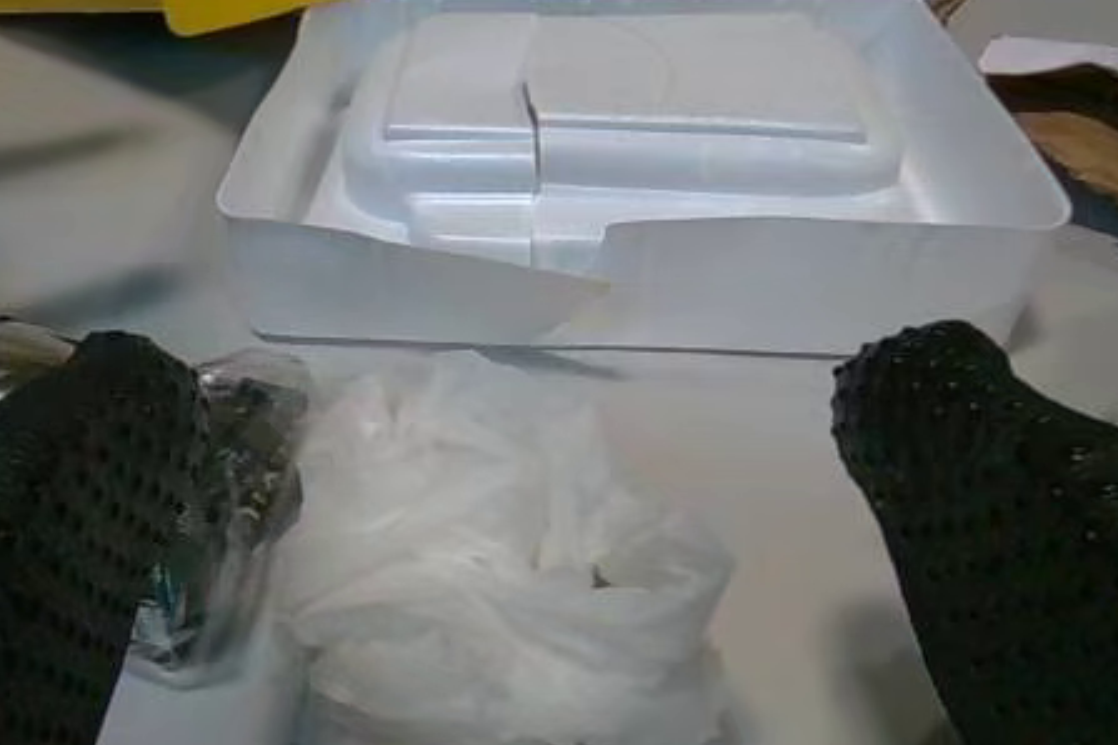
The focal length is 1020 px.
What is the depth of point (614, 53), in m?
0.215
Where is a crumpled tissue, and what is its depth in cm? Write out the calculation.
Location: (491, 578)
Edges: (285, 619), (723, 556)
Size in pixels = √((723 - 285)² + (619 - 556)²) = 443 px
True size ≈ 5.2 cm
Depth = focal length · true size / size in pixels = 1020 · 5.2 / 443 = 12.0 cm
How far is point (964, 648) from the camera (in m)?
0.080
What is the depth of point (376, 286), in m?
0.181
